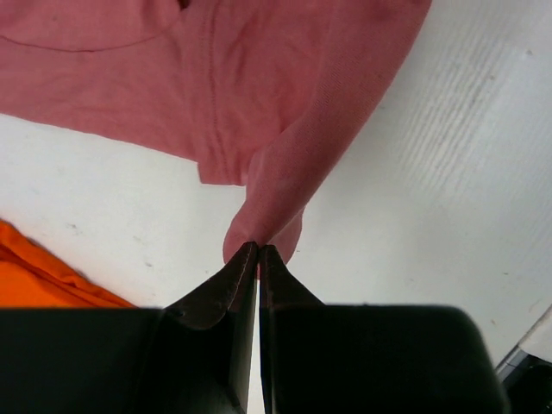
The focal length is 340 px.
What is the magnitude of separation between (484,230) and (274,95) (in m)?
0.178

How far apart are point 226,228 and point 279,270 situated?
18.9 centimetres

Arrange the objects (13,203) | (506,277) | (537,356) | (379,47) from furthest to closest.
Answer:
(13,203) → (537,356) → (506,277) → (379,47)

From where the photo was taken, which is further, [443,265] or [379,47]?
[443,265]

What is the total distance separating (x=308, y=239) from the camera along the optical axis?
0.909 ft

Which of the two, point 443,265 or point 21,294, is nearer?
point 443,265

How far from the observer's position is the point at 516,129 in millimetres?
207

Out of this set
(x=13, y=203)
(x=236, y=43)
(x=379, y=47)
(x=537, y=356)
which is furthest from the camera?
(x=13, y=203)

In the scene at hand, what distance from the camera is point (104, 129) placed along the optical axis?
0.277 meters

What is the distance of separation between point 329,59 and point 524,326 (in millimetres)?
254

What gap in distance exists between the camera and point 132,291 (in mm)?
359

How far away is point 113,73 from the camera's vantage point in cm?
25.1

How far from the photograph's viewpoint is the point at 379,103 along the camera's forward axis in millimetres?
208

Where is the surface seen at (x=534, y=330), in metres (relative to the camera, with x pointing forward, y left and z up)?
(0.263, -0.207, -0.094)

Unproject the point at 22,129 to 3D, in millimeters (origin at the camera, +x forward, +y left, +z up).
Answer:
(300, 225, 74)

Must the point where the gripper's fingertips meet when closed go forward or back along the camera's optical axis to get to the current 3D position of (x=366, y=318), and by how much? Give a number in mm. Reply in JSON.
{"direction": "back", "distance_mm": 116}

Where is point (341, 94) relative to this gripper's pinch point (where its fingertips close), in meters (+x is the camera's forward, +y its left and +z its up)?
(0.046, -0.046, 0.086)

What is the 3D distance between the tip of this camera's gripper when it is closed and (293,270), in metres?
0.150

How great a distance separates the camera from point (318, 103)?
0.199m

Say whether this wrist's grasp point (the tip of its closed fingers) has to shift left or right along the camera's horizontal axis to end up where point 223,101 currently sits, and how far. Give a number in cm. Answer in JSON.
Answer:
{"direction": "left", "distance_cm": 3.0}

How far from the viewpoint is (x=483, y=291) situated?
260 millimetres

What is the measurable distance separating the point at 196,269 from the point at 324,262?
12.4 cm

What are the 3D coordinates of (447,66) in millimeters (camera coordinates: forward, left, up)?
(202, -106, 88)

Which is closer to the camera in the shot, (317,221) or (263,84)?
(263,84)

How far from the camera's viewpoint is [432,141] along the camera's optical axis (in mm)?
222

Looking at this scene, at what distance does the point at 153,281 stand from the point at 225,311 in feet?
0.968

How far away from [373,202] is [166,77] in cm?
17.7
